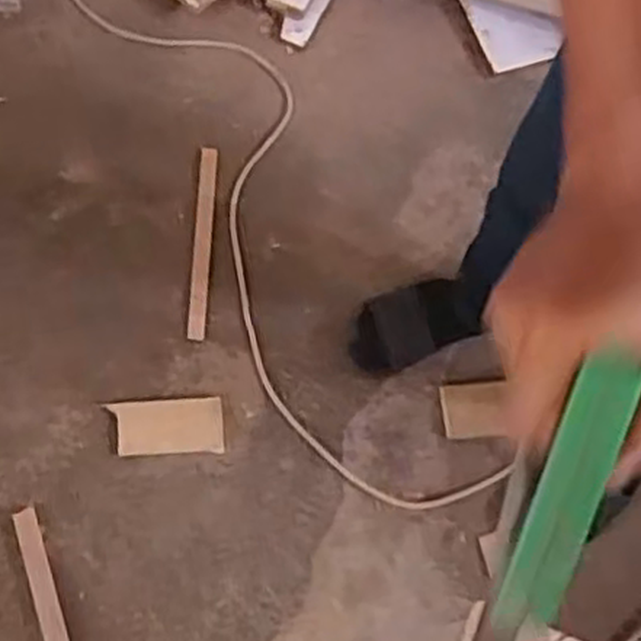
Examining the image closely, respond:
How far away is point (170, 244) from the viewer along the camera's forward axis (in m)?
1.41

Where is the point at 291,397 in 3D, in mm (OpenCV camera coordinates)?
(-48, 116, 1372)

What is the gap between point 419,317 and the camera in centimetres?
142.4

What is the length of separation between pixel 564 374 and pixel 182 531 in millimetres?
1044

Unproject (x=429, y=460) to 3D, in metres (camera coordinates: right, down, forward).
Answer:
(0.161, 0.209, 1.396)

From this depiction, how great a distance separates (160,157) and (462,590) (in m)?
0.82

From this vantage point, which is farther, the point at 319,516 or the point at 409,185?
the point at 409,185

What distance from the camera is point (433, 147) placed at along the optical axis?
4.988 ft

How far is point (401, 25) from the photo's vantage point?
1.57m

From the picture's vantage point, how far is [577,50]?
0.38 m

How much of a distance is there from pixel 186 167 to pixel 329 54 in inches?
13.33

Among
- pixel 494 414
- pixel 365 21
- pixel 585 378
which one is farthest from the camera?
pixel 365 21

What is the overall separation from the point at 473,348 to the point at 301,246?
1.028ft

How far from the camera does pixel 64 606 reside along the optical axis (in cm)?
125.4

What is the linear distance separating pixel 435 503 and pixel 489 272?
1.216ft

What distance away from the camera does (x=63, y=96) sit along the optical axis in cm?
144.5

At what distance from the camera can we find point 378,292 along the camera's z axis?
1.43 m

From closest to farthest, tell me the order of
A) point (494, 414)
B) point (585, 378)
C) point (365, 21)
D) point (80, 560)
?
1. point (585, 378)
2. point (80, 560)
3. point (494, 414)
4. point (365, 21)

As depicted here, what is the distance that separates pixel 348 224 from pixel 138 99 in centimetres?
42.2

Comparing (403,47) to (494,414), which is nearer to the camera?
(494,414)

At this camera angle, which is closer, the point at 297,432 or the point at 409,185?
the point at 297,432

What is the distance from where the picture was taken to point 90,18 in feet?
4.88

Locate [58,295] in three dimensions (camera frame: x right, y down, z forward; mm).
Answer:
(-420, -40, 1368)
